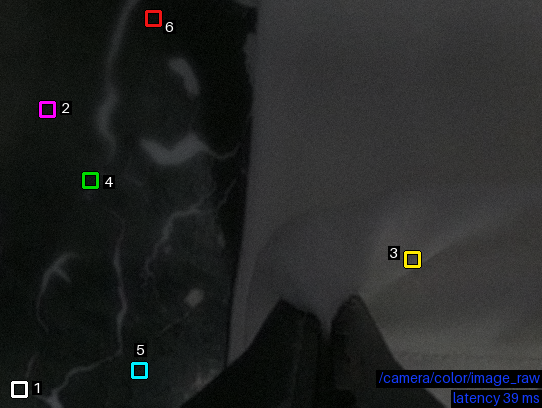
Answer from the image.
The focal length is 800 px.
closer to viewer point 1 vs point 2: point 2
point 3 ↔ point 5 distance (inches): 4.9
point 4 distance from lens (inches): 8.3
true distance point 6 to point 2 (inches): 1.4
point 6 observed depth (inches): 7.5
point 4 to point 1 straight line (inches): 2.9
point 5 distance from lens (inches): 9.6
